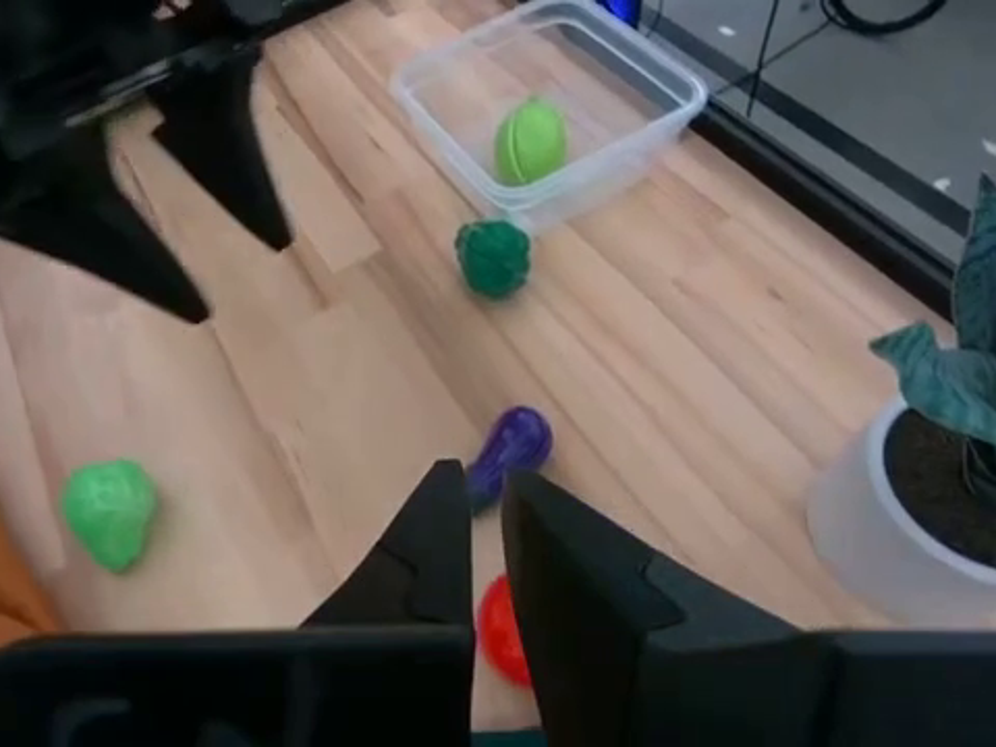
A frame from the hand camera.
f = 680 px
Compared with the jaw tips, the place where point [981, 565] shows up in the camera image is lower.
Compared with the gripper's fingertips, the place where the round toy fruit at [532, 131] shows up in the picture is higher.
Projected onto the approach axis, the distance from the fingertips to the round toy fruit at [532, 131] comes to 40.8 cm.
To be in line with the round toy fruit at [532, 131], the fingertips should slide 7.4 cm to the right.
